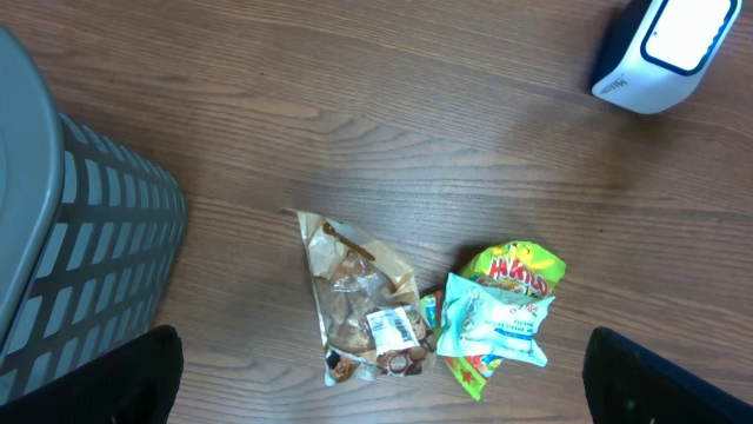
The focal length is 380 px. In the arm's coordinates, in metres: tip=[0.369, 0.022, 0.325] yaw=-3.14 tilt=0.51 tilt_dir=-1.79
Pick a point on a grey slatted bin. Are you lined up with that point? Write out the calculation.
Grey slatted bin: at (92, 204)
Spot straight below the gripper: (342, 256)
Gap right in the picture ≈ -0.144 m
Gap up in the picture ≈ 0.041 m
Picture right, in the arm's axes = (cos(yaw), sin(yaw)) = (cos(-3.14), sin(-3.14)) = (-1.000, -0.002)
Picture up, in the arm's axes = (-sin(yaw), cos(yaw)) = (0.002, -1.000)
Move = gap right × picture right + gap up × picture up = -0.144 × (-1.000, -0.002) + 0.041 × (0.002, -1.000) = (0.144, -0.041) m
Target = tip + move = (0.369, 0.022) + (0.144, -0.041) = (0.513, -0.019) m
Distance to move = √(0.144² + (-0.041)²) = 0.150 m
Lined up (within 0.02 m)? 0.150 ≥ 0.02, so no
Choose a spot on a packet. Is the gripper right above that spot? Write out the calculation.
Packet: at (378, 335)
Spot straight below the gripper: (342, 256)
Gap right in the picture ≈ 0.037 m
Gap up in the picture ≈ -0.079 m
Picture right, in the arm's axes = (cos(yaw), sin(yaw)) = (cos(-3.14), sin(-3.14)) = (-1.000, -0.002)
Picture up, in the arm's axes = (-sin(yaw), cos(yaw)) = (0.002, -1.000)
Move = gap right × picture right + gap up × picture up = 0.037 × (-1.000, -0.002) + (-0.079) × (0.002, -1.000) = (-0.037, 0.079) m
Target = tip + move = (0.369, 0.022) + (-0.037, 0.079) = (0.332, 0.101) m
Distance to move = √((-0.037)² + 0.079²) = 0.087 m
Lined up (within 0.02 m)? 0.087 ≥ 0.02, so no
